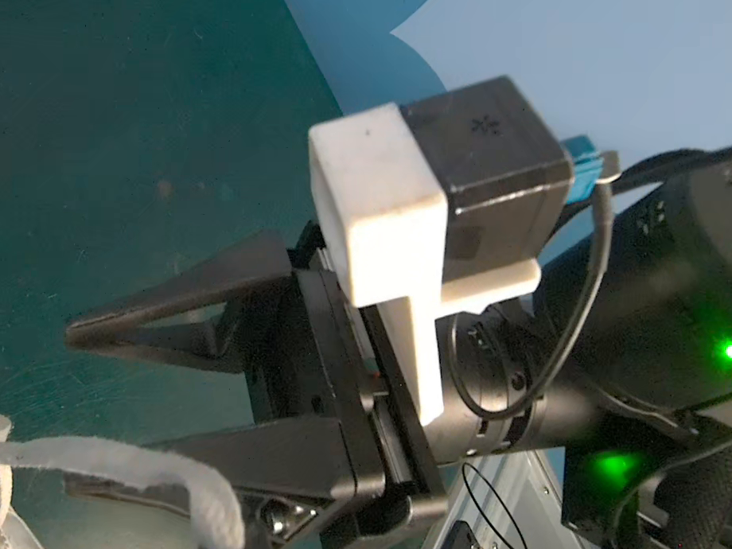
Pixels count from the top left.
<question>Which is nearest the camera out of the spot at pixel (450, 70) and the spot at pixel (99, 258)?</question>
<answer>spot at pixel (99, 258)</answer>
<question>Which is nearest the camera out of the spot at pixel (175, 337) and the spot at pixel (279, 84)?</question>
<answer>spot at pixel (175, 337)</answer>
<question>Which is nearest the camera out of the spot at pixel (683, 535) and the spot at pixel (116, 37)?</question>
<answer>spot at pixel (683, 535)</answer>
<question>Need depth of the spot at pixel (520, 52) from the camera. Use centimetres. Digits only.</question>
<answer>60.6</answer>
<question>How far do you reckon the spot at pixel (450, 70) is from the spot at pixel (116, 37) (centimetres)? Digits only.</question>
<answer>37.7</answer>
